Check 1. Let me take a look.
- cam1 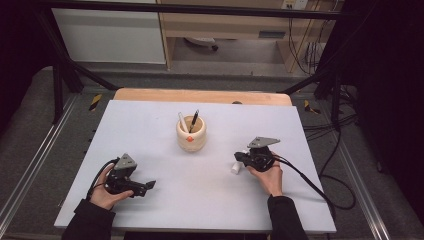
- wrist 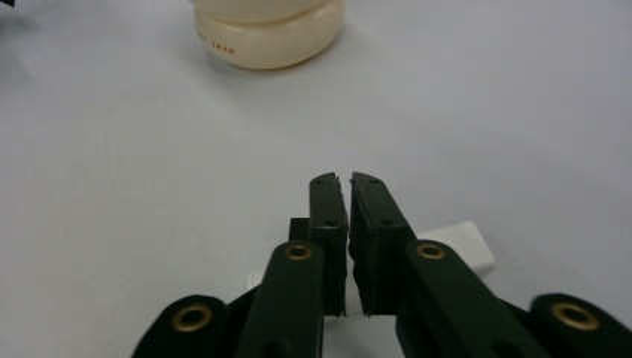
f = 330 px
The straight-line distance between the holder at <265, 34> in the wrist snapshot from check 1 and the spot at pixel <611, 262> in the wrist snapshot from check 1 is 0.20 metres.
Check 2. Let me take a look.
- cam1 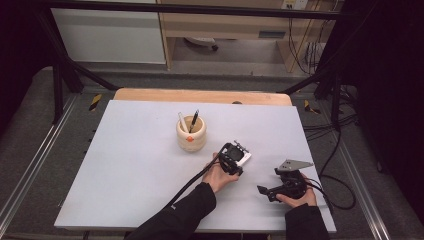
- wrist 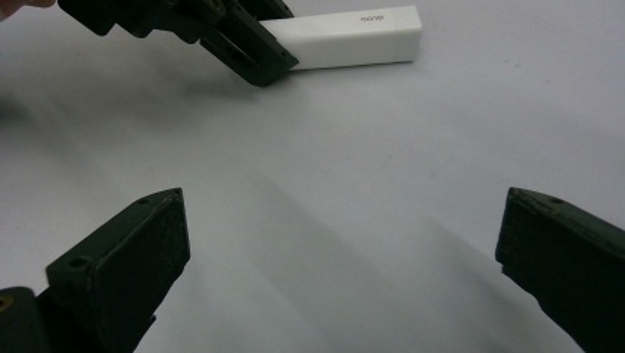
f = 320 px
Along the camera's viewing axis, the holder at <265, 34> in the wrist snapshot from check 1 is 0.19 metres out.
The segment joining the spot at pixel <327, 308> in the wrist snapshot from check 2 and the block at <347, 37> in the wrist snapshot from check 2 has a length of 0.12 metres.
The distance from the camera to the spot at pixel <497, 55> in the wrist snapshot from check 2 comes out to 0.16 metres.
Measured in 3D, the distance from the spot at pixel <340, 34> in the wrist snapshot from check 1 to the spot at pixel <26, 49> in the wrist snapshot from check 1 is 0.25 metres.
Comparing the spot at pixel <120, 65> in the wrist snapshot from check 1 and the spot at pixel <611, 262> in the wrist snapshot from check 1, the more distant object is the spot at pixel <120, 65> in the wrist snapshot from check 1.
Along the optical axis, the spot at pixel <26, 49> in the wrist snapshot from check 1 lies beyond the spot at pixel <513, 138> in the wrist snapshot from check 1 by 0.09 metres.
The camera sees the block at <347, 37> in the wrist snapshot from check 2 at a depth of 0.15 metres.
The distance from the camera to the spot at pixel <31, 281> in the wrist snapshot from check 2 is 0.12 metres.
